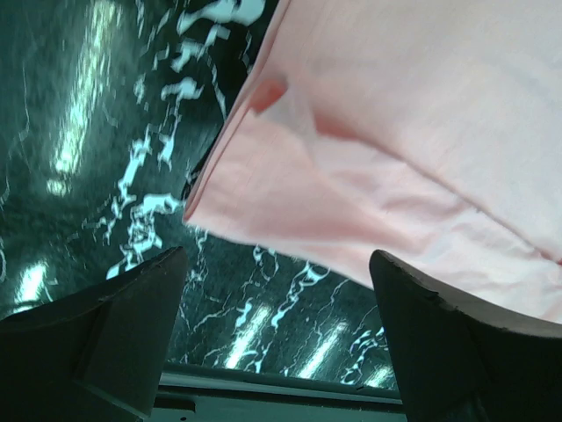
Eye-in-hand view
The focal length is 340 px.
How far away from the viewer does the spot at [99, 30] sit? About 17.7 cm.
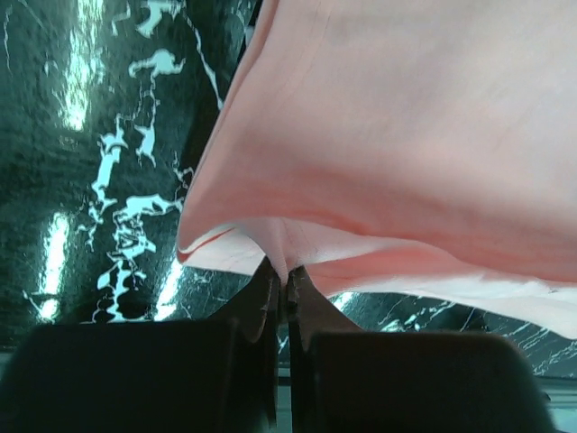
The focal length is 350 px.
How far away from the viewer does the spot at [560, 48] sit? About 18.5 cm.
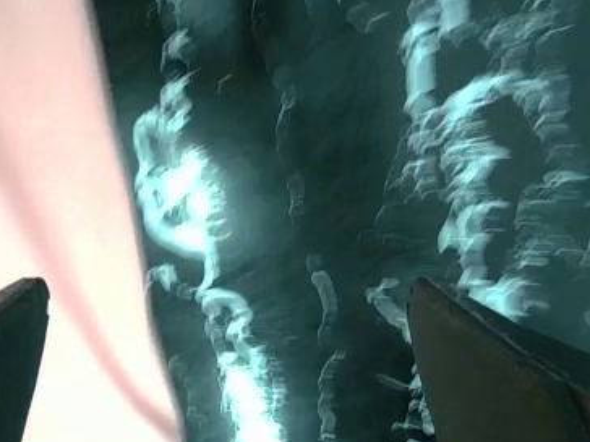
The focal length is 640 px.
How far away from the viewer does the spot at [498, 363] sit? About 10.5 cm.
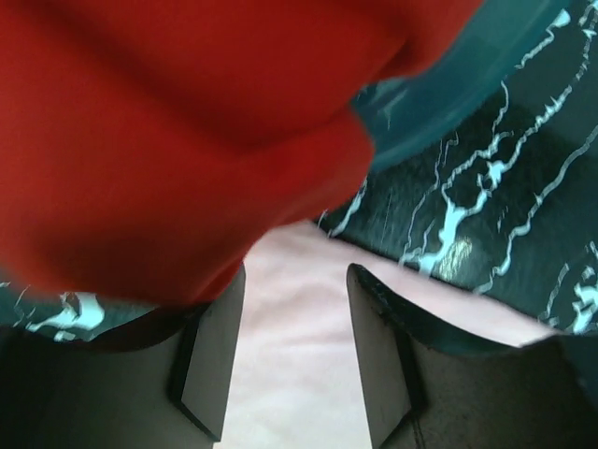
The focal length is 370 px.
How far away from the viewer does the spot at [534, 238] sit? About 19.2 cm.
